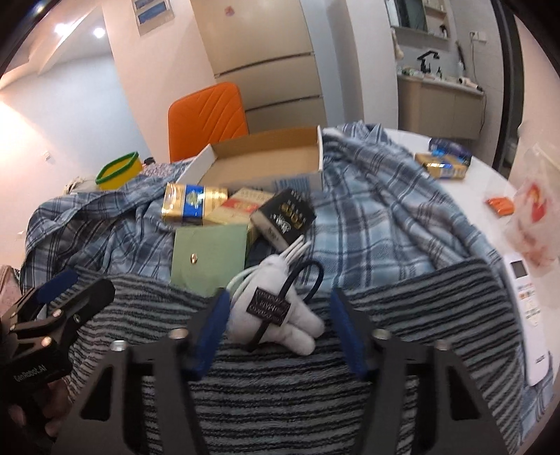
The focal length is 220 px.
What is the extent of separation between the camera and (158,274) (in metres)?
0.24

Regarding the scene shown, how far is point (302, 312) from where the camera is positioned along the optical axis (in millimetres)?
111

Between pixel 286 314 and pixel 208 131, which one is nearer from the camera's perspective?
pixel 286 314

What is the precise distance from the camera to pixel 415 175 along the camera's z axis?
0.723 feet

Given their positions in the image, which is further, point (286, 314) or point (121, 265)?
point (121, 265)

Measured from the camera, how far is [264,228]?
20.5cm

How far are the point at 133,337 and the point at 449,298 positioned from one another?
0.782ft

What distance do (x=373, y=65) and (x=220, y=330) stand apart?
1332mm

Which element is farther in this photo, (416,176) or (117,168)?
(117,168)

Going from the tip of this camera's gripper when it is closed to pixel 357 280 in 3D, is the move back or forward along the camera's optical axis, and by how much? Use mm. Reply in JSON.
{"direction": "forward", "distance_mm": 45}

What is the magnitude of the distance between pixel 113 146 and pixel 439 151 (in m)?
3.55

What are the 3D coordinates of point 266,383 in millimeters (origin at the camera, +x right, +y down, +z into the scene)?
(-7, 79, 96)

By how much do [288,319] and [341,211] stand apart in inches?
6.45

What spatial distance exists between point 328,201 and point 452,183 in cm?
21.7

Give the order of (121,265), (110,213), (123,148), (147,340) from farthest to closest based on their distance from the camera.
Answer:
(123,148) > (110,213) > (121,265) > (147,340)

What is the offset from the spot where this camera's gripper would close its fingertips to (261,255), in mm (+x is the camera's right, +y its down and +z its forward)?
(-20, -16, 97)

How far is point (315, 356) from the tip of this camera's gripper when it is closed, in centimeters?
4.3

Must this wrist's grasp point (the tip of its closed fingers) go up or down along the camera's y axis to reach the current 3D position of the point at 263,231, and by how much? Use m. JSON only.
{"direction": "up", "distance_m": 0.041}

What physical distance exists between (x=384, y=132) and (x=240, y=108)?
0.46 metres

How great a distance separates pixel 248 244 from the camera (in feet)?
0.68

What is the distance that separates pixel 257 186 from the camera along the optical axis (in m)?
0.28

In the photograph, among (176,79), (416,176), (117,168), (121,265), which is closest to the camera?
(416,176)

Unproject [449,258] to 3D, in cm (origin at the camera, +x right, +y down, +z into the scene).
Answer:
(15.4, 2.1, 14.9)

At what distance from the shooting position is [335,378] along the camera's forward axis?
0.303ft

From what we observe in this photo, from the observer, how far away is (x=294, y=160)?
1.196 ft

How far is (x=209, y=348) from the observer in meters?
0.07

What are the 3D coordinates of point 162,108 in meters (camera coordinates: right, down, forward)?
(-0.943, -1.026, 1.312)
